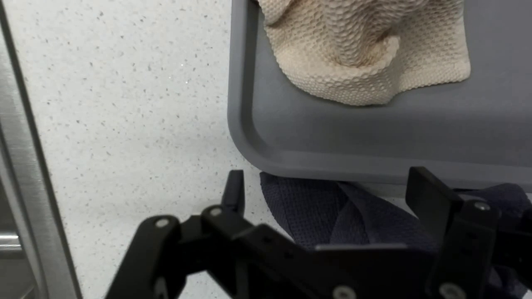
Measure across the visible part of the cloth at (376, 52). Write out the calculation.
Real size ≈ 16.4 cm
Edges: (273, 52), (467, 52)
Size in the image = 467 - 273 = 194 px
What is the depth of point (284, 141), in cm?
28.1
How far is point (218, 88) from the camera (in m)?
0.264
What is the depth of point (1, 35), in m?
0.245
